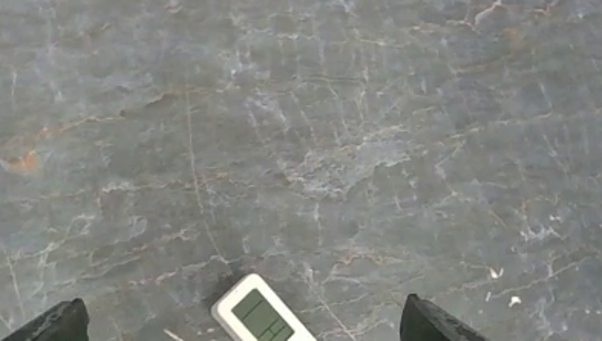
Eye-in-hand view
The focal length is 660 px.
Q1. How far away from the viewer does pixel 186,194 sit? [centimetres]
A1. 42.0 cm.

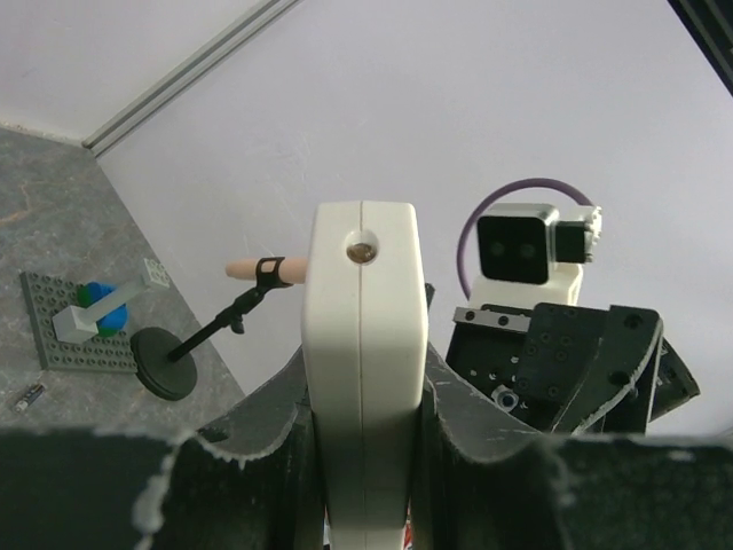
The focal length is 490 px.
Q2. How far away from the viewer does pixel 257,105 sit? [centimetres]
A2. 87.3 cm.

